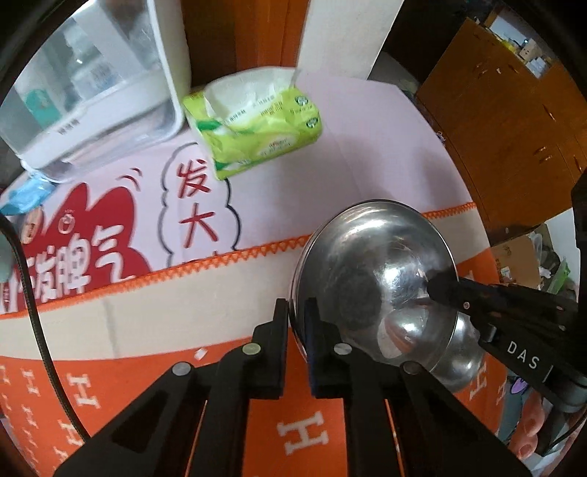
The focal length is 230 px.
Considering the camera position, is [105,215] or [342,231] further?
[105,215]

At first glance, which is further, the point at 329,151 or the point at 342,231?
the point at 329,151

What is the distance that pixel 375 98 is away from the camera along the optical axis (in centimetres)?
31.9

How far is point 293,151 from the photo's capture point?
0.842 ft

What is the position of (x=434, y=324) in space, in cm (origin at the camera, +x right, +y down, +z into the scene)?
(10.8, 5.8, 14.1)

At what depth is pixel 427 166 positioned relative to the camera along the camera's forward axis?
28.7cm

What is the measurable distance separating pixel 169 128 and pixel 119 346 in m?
0.262

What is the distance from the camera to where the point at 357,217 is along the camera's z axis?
0.145 meters

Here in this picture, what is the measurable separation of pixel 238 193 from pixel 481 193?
1.731 metres

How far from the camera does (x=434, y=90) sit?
3.914ft

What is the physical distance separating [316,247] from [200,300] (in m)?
0.130

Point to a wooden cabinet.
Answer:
[514, 121]

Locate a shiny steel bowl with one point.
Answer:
[374,279]

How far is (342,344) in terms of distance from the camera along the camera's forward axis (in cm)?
8.1

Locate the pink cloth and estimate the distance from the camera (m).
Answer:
(367, 147), 0.277 m

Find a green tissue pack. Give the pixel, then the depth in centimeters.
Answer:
(253, 121), 19.9 centimeters

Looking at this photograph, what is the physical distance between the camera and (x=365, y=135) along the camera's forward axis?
0.930 ft

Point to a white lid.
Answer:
(101, 115)

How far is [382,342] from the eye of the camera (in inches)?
5.92

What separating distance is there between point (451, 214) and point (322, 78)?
31.3cm

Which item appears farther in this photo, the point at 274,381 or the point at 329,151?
the point at 329,151

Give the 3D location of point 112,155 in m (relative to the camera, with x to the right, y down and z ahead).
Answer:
(-0.243, -0.127, 0.214)
